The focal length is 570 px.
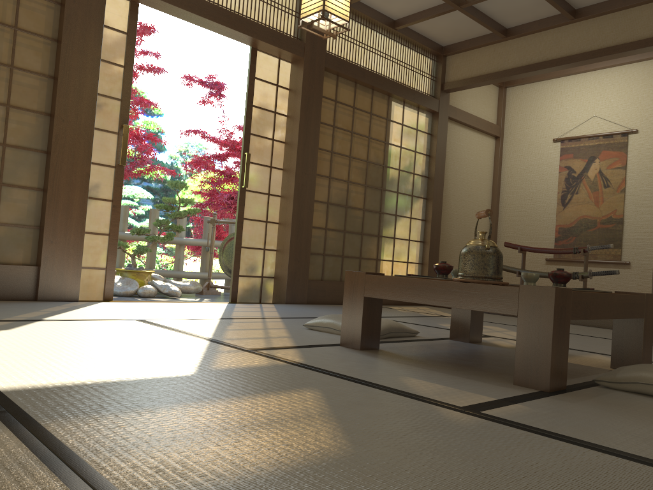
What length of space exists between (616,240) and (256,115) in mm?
4220

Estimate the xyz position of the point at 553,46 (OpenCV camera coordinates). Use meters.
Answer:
(2.26, -1.97, 5.62)

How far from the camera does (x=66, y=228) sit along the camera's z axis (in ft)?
12.3

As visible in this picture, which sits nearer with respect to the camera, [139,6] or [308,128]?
[308,128]

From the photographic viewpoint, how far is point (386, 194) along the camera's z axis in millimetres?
6055

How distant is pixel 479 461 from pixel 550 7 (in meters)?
5.39

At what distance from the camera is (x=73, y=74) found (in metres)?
3.76

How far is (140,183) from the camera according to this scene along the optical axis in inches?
420

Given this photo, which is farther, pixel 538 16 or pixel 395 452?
pixel 538 16

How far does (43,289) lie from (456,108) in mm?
4952

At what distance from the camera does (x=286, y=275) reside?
5050 mm

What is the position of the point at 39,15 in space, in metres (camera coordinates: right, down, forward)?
(-1.87, -1.50, 3.69)

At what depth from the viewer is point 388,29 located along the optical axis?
5940 mm

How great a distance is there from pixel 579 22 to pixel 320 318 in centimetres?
420

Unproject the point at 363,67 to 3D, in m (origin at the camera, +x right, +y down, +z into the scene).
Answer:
(0.37, -1.76, 5.64)

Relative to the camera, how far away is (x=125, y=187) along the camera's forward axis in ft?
34.4

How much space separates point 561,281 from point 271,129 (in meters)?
3.32

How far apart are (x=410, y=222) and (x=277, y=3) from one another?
2.69m

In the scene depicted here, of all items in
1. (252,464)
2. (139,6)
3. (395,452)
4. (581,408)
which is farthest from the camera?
(139,6)

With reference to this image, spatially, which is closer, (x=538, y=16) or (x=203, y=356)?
(x=203, y=356)

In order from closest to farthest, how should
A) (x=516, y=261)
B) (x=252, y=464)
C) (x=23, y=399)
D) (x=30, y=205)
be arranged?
(x=252, y=464) → (x=23, y=399) → (x=30, y=205) → (x=516, y=261)

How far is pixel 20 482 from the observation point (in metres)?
0.86

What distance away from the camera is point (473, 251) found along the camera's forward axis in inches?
87.1
